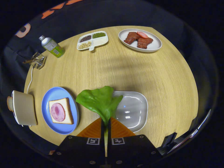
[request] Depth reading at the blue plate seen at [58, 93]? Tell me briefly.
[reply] 0.242 metres or so.
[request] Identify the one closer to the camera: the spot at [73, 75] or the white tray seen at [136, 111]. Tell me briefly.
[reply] The closer one is the white tray seen at [136, 111].
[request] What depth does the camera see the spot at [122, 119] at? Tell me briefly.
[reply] 0.193 metres, roughly.
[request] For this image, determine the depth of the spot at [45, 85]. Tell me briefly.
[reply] It's about 0.285 metres away.
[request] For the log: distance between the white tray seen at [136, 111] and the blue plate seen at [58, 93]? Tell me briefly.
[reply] Around 0.282 metres.
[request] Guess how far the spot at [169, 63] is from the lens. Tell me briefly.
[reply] Estimated at 0.237 metres.
